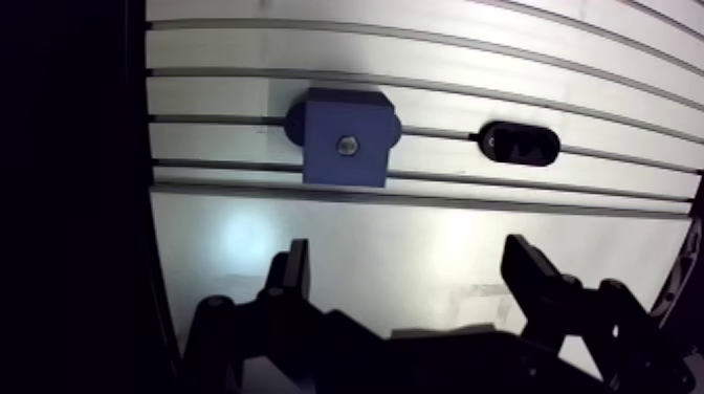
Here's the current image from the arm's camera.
does the camera sit more than 200 millimeters from the spot at pixel column 264, row 275
(yes/no)
Answer: Yes
Between the spot at pixel column 602, row 55 and the blue block at column 319, row 162, how far is it? Answer in a sentence.
Answer: The blue block at column 319, row 162 and the spot at pixel column 602, row 55 sit about 357 millimeters from each other.
Which is closer to the camera if you compare the slotted aluminium bench at column 419, row 64 and the spot at pixel column 381, row 266? Answer in a sentence.
Answer: When the slotted aluminium bench at column 419, row 64 and the spot at pixel column 381, row 266 are compared by distance to the camera, the closer is the slotted aluminium bench at column 419, row 64.
